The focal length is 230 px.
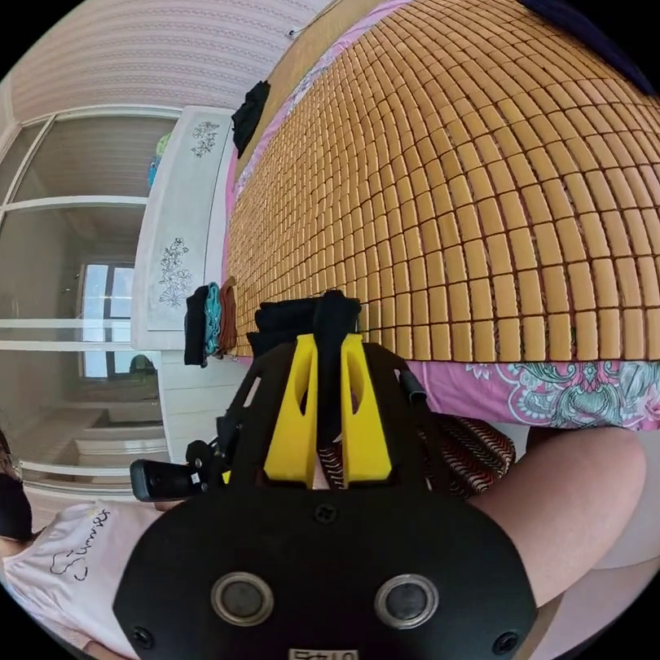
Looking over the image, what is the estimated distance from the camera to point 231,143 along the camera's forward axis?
4.239 feet

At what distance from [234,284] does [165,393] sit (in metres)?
0.980

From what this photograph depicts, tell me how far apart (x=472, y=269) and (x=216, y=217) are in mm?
1548

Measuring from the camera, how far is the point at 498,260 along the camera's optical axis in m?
0.184

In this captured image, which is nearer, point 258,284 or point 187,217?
point 258,284

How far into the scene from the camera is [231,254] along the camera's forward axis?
1114 mm

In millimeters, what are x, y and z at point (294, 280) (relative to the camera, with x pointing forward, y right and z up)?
(518, -82, 114)

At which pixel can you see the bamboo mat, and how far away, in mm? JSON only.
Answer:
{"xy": [505, 204], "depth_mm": 169}

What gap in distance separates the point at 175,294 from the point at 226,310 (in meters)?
0.586

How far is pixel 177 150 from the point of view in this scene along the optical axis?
1102 millimetres

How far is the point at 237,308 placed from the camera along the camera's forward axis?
3.139 feet

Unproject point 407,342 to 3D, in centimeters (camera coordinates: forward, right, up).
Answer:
(27.5, 9.7, -1.5)

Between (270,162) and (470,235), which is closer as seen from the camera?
(470,235)

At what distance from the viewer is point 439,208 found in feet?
0.759

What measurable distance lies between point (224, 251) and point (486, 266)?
4.625 feet

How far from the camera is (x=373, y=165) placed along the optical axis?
0.314 metres

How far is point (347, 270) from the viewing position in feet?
1.224

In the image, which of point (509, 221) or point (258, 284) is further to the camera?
point (258, 284)
